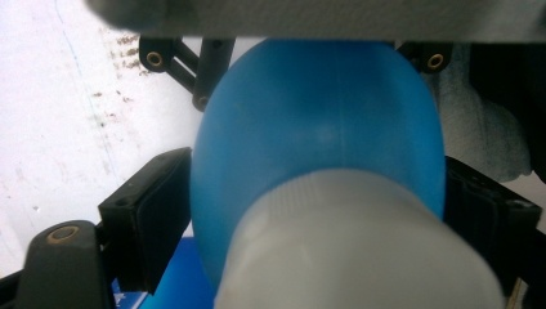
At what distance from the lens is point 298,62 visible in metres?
0.07

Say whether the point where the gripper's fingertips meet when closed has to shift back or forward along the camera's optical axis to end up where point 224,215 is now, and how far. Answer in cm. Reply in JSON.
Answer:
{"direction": "back", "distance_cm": 3.1}

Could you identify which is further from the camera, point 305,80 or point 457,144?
point 457,144

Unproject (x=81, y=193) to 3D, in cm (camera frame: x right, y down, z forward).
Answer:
(-22.6, 4.6, 32.8)

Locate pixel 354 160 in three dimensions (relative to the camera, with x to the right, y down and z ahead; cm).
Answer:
(2.0, 0.1, 7.0)

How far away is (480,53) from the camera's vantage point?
1.114 ft

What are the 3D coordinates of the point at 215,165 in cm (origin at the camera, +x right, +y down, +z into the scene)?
(-1.8, 0.3, 8.9)

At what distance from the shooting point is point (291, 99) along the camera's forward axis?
6.8 cm

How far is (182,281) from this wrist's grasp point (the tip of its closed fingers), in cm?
21.9

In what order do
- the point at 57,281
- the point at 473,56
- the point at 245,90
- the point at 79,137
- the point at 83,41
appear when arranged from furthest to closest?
the point at 473,56 > the point at 79,137 > the point at 83,41 > the point at 245,90 > the point at 57,281

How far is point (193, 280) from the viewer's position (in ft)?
0.89

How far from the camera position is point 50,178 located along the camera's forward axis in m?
0.32

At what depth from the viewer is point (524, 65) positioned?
31.3 cm

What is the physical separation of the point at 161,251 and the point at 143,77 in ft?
0.80

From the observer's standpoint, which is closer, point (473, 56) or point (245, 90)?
point (245, 90)

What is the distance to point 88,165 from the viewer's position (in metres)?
0.31

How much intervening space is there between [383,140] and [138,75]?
0.906ft

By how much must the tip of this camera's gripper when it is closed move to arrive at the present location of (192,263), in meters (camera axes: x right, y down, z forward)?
(-0.095, 0.107, 0.180)

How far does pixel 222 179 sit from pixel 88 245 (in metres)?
0.04

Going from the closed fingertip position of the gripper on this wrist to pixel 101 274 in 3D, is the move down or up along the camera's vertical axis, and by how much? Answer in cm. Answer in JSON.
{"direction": "down", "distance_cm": 1.6}

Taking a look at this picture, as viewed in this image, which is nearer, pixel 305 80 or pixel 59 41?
pixel 305 80

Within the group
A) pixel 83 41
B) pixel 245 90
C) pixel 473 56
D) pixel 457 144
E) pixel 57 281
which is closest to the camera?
pixel 57 281

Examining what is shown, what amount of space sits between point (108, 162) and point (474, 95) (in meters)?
0.46

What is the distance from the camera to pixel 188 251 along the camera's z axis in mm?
313

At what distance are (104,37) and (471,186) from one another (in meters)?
0.31

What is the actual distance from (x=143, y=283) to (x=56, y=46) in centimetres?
30.0

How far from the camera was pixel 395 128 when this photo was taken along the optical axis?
0.07 meters
